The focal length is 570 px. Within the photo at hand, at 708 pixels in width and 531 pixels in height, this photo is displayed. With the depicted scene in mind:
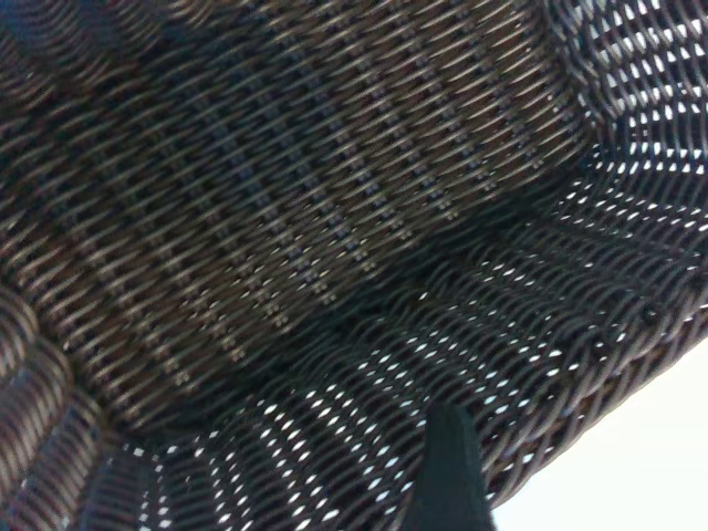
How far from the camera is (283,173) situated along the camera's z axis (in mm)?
271

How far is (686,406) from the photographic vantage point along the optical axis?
1.022 ft

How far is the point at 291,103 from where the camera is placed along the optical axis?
0.877 ft

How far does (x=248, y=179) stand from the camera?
10.54 inches

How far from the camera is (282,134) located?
10.56 inches

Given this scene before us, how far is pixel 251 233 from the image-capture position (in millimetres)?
271

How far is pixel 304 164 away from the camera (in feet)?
0.89
